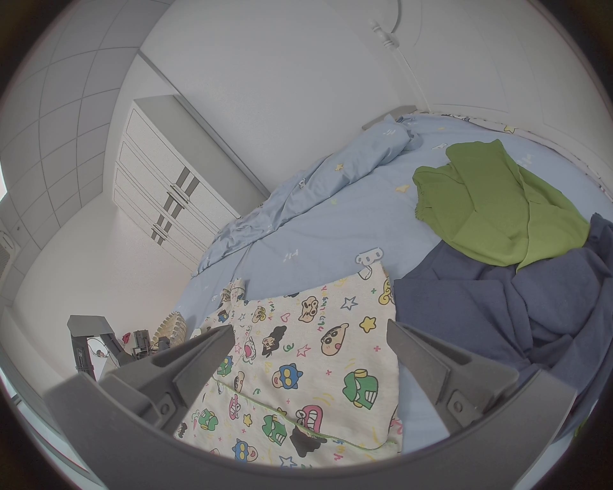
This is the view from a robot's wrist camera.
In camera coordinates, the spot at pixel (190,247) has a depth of 176.4 cm.
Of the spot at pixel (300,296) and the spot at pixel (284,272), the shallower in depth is the spot at pixel (300,296).
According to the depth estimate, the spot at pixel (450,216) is 18.1 cm from the camera.
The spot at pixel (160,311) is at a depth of 201.8 cm.
